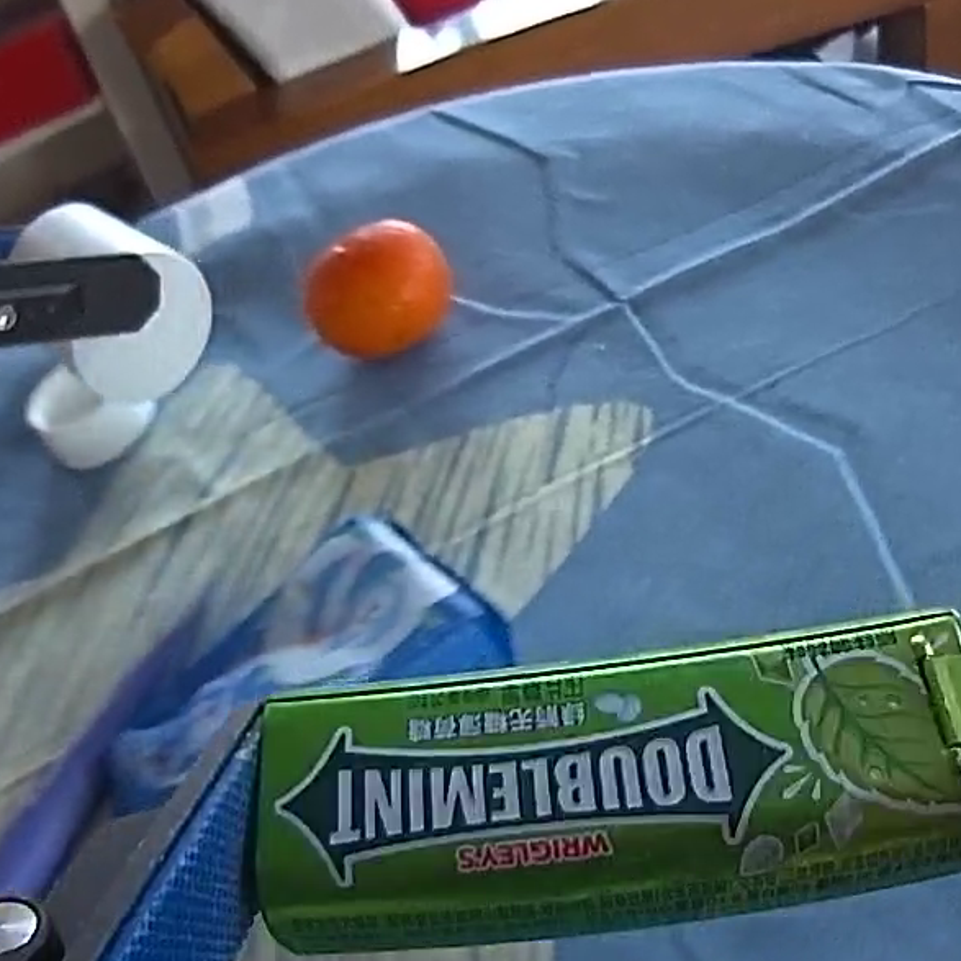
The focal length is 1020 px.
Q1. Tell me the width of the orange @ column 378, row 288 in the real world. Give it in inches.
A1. 1.6 in

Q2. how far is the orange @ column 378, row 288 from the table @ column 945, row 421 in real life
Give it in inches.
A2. 5.6 in

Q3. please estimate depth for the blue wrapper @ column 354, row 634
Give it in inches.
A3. 7.0 in

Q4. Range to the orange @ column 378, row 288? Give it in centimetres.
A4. 25.2 cm

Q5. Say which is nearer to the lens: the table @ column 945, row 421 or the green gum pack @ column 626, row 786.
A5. The green gum pack

